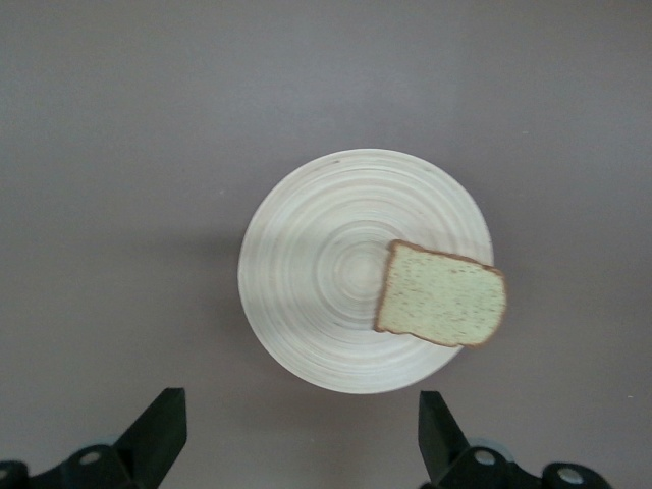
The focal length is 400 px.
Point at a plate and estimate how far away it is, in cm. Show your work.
Location: (318, 236)
Edge pixels: (316, 385), (405, 154)
Apparent size = sqrt((405 - 316)**2 + (385 - 154)**2) = 248 px
Real size ~ 29.8 cm
Distance from the camera = focal length * real size / apparent size = 400 * 29.8 / 248 = 48.1 cm
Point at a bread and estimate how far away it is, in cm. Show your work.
Location: (444, 300)
Edge pixels: (383, 284), (504, 311)
Apparent size = sqrt((504 - 383)**2 + (311 - 284)**2) = 124 px
Real size ~ 14.3 cm
Distance from the camera = focal length * real size / apparent size = 400 * 14.3 / 124 = 46.1 cm
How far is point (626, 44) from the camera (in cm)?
45.8
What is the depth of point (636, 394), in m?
0.561
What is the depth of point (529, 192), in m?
0.491
